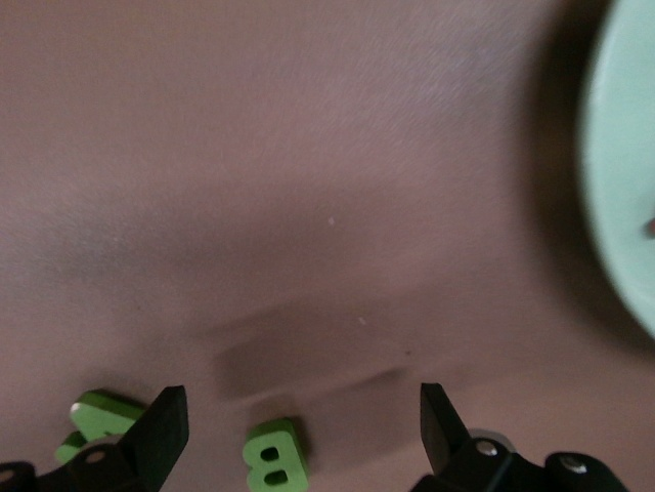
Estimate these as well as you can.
### Could you figure out which of point [60, 165] and point [614, 413] is farther away?
Point [614, 413].

### Is the camera more than 6.5 cm away from the pale green plate seen at [618, 205]? Write 1 for yes and 0 for no.
1

### Tell me how far into the scene point [272, 296] sits, measured from the camera. [centimeters]
15.8 cm.

### What's the camera's distance to point [46, 232]? [centimeters]
15.1 cm.

